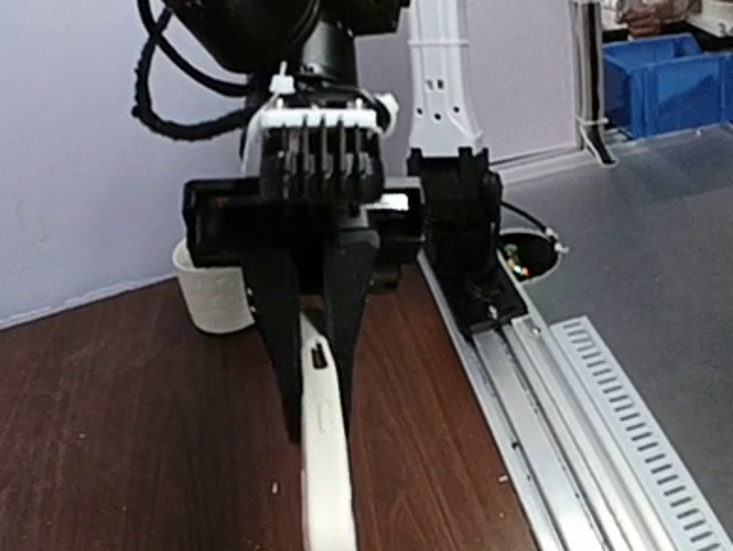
### What's the depth of the spot at pixel column 81, row 157 in this frame?
(1) 34 cm (2) 50 cm (3) 75 cm (4) 23 cm
3

### What's the camera's distance to the spot at pixel column 482, row 31?
(1) 49 cm (2) 170 cm (3) 112 cm (4) 74 cm
4

### how far between the spot at pixel column 519, row 125 and the spot at pixel column 222, row 446
(1) 56 cm (2) 81 cm (3) 117 cm (4) 170 cm
1

### Which sits in front relative to the camera, the spot at pixel column 711, row 271 or the spot at pixel column 519, row 125?
(1) the spot at pixel column 711, row 271 (2) the spot at pixel column 519, row 125
1

### From the camera, how far is the spot at pixel column 222, row 446?
(1) 27 cm (2) 77 cm (3) 54 cm (4) 39 cm
3

